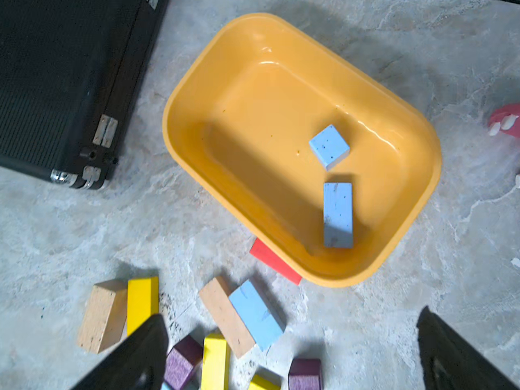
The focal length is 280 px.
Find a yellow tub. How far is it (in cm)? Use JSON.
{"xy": [266, 87], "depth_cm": 32.6}
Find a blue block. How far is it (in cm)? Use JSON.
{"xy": [329, 146], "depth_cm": 27.4}
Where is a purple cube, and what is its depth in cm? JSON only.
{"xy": [185, 356], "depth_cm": 27.1}
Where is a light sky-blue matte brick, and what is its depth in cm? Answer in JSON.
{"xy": [258, 317], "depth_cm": 27.9}
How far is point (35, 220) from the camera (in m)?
0.35
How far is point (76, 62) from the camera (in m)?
0.30
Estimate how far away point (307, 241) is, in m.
0.29
